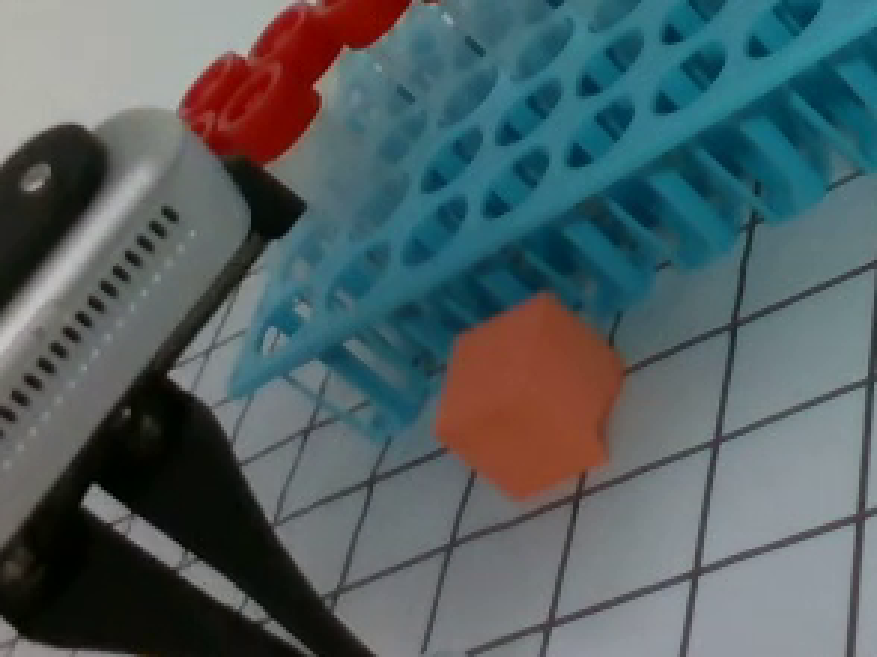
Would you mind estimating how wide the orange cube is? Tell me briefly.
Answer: The orange cube: about 5.1 cm.
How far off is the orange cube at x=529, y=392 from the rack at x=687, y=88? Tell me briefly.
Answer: approx 8.9 cm
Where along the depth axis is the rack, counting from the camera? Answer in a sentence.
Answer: The camera is 46.9 cm from the rack.
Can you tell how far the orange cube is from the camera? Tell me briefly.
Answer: 44.1 cm or so.
